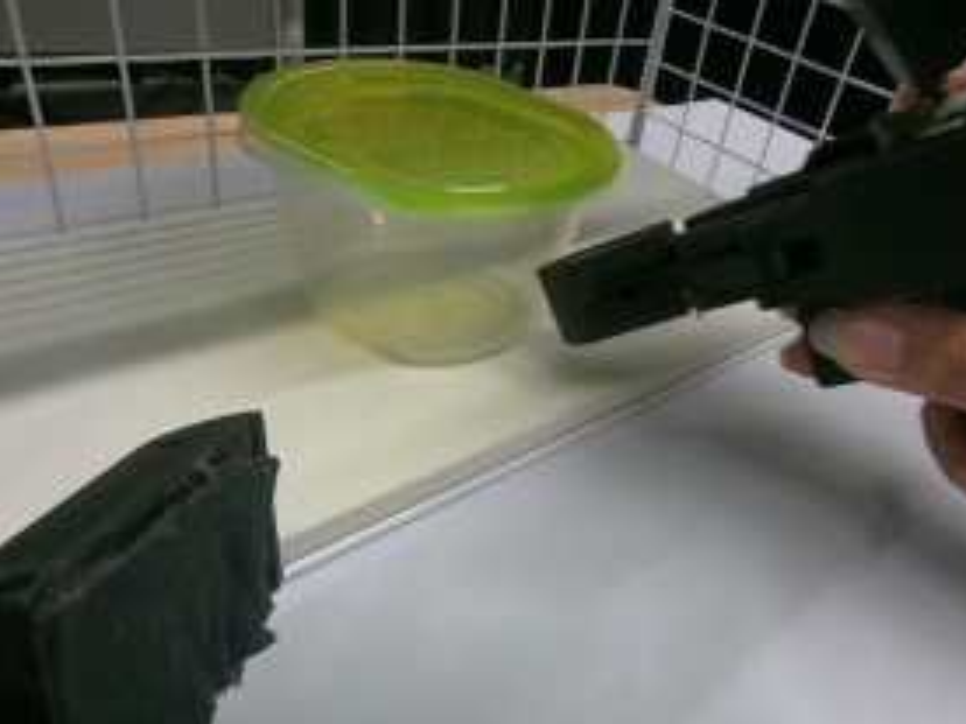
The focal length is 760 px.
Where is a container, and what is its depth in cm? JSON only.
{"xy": [393, 232], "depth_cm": 19.9}
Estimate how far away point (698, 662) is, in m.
0.188
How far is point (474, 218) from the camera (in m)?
0.192
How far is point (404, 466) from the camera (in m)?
0.200
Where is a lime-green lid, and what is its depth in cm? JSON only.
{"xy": [460, 148], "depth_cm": 25.2}
